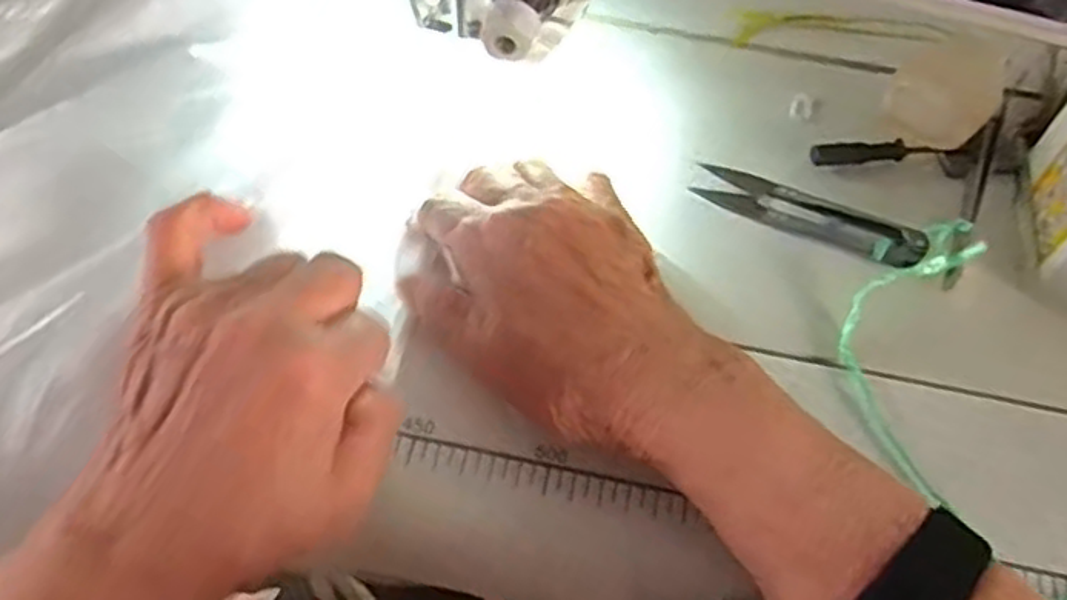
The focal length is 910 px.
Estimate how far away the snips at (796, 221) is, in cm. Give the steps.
Edges: (690, 187), (918, 262)
True size ~ 10.4 cm
Apparent size = sqrt((918 - 690)**2 + (262 - 187)**2) = 240 px
Distance from the camera = focal length * true size / apparent size = 910 * 10.4 / 240 = 39.4 cm
